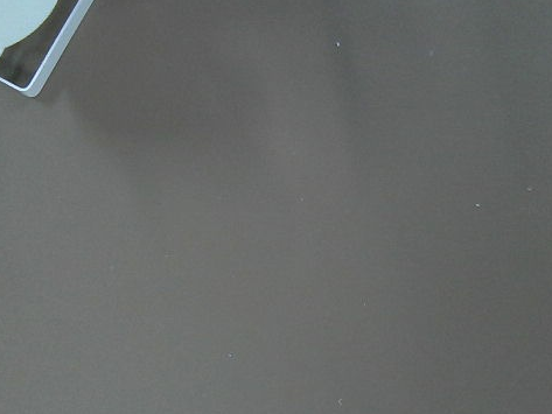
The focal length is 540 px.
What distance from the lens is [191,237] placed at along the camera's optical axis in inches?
12.90

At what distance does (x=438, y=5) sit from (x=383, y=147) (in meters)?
0.098

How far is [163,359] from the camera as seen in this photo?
12.69 inches

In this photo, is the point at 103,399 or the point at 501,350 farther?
the point at 501,350

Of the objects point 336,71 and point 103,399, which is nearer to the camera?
point 103,399

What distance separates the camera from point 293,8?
34.1 cm

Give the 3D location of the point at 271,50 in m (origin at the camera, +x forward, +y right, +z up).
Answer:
(0.338, -0.003, 0.096)

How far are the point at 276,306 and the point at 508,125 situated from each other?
18.7cm

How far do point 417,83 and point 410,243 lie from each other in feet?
0.330

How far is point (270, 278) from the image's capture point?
1.085ft

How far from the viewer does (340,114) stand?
34.0cm

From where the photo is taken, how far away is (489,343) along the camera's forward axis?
0.341 m

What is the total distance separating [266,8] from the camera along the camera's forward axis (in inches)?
13.36

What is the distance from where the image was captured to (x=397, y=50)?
345mm

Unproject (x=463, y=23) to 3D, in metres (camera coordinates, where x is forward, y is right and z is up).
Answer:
(0.350, 0.119, 0.116)

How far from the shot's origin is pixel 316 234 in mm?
335

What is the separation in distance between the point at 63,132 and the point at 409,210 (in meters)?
0.216

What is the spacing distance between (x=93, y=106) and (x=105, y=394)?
0.172 metres

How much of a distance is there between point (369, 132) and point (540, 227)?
0.126m

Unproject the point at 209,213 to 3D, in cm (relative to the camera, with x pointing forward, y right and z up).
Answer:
(32.9, -4.0, -0.4)
